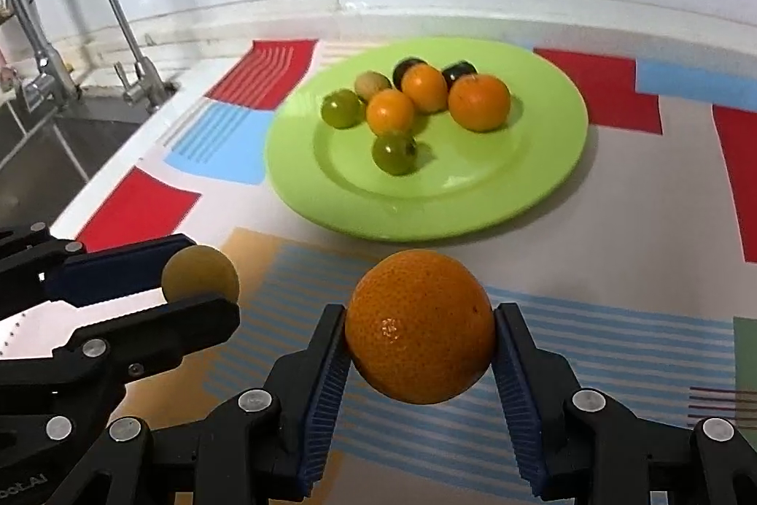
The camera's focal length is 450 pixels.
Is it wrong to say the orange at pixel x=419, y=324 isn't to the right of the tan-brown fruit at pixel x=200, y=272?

Yes

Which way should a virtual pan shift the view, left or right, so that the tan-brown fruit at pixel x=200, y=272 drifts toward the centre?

Left

